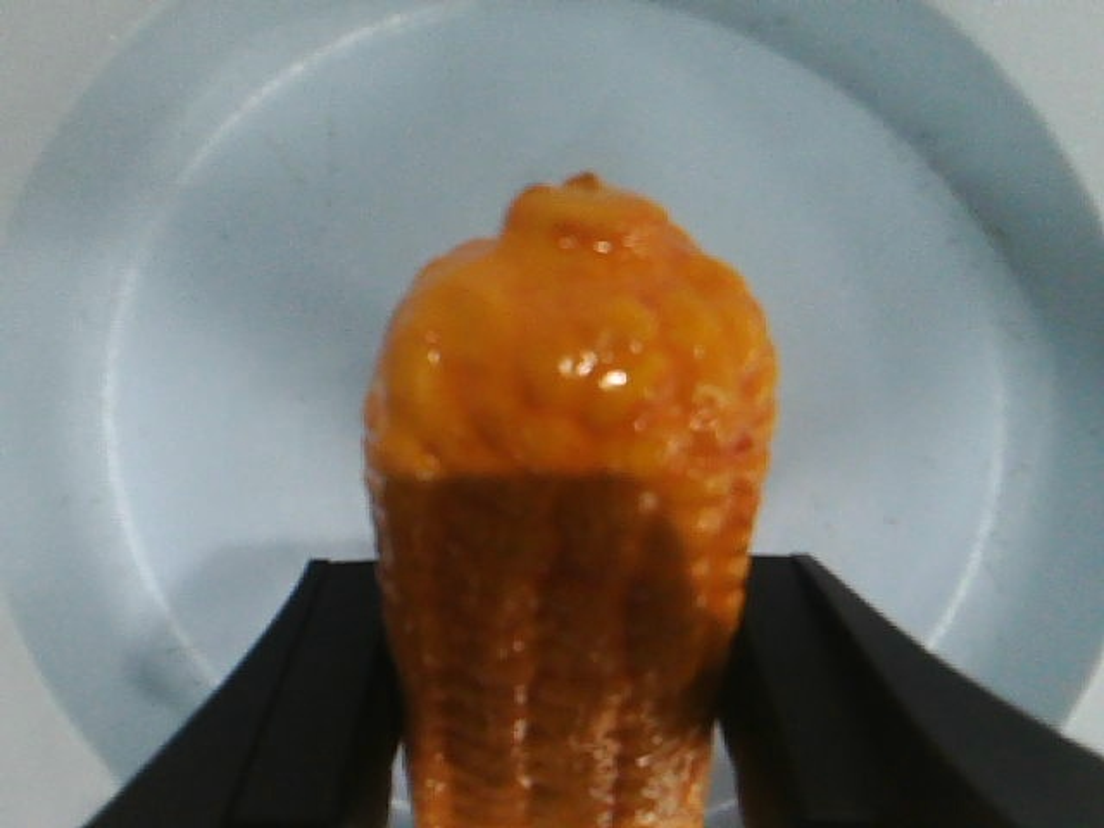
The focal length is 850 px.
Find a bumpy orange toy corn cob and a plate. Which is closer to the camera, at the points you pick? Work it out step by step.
Bumpy orange toy corn cob: at (570, 409), depth ≈ 7.7 cm
Plate: at (235, 206), depth ≈ 14.0 cm
Depths: 7.7 < 14.0
Closer: bumpy orange toy corn cob
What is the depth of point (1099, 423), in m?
0.14
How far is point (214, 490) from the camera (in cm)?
15.4
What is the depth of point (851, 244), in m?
0.14
